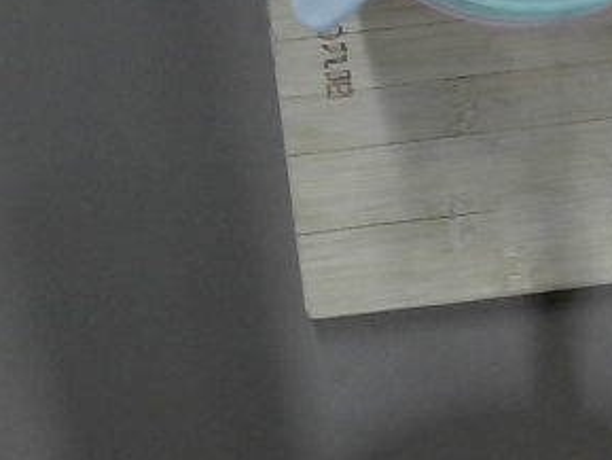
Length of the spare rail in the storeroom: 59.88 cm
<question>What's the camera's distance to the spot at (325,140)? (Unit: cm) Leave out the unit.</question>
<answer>38.4</answer>
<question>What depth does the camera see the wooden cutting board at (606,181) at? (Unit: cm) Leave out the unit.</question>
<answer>37.0</answer>
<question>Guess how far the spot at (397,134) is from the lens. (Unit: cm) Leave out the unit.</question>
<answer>38.0</answer>
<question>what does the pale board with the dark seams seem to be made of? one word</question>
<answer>Wood</answer>
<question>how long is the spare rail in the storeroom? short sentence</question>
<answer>The spare rail is 59.88 cm long.</answer>
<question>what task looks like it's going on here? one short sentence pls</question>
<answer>It's not clear, but it may be handling the pastel items sitting on the board.</answer>
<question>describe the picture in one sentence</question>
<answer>A pale wooden board with dark printed marks lies on a grey surface, with parts of a light blue object and a teal, pink-rimmed object at the top edge.</answer>
